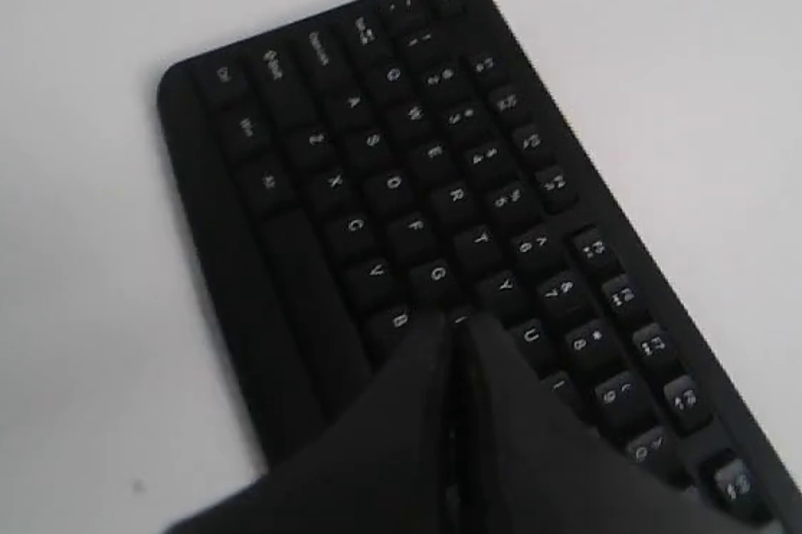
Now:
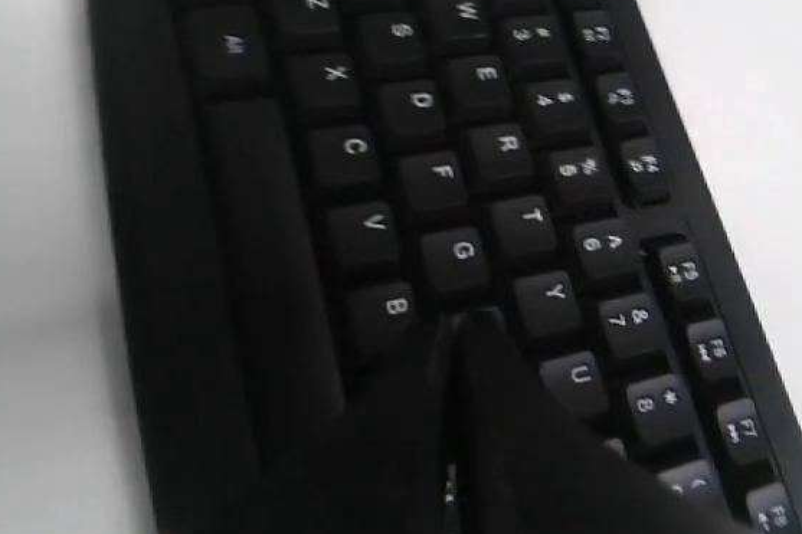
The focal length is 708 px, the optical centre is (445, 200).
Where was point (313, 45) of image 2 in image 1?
[318, 166]
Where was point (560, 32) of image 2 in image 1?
[482, 108]
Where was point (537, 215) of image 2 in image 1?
[484, 237]
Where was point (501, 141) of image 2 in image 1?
[452, 195]
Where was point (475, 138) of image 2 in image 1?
[434, 198]
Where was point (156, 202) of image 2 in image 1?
[246, 288]
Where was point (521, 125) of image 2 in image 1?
[464, 180]
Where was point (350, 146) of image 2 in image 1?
[352, 225]
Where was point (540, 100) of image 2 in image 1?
[475, 159]
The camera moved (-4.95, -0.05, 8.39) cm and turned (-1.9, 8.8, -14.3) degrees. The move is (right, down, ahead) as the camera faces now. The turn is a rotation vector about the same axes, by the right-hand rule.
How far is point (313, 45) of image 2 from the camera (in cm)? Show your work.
Match in image 1: (318, 166)
Lens distortion: small
Without the rotation = (318, 166) rotated by (1.9, -8.8, 14.3) degrees = (218, 95)
Parallax in x = 218 - 313 = -95 px
Pixels from centre = 218 - 445 = -227 px
Depth = (focal length · move right - pixels from centre · move ahead) / parallax = (708 · (-4.95) - (-227) · 8.39) / (-95) = (-3504.6 - (-1904.53)) / (-95) = -1600.07 / (-95) = 16.8 cm
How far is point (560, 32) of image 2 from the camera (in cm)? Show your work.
Match in image 1: (482, 108)
Lens distortion: small
Without the rotation = (482, 108) rotated by (1.9, -8.8, 14.3) degrees = (399, 83)
Parallax in x = 399 - 560 = -161 px
Pixels from centre = 399 - 445 = -46 px
Depth = (focal length · move right - pixels from centre · move ahead) / parallax = (708 · (-4.95) - (-46) · 8.39) / (-161) = (-3504.6 - (-385.94)) / (-161) = -3118.66 / (-161) = 19.4 cm
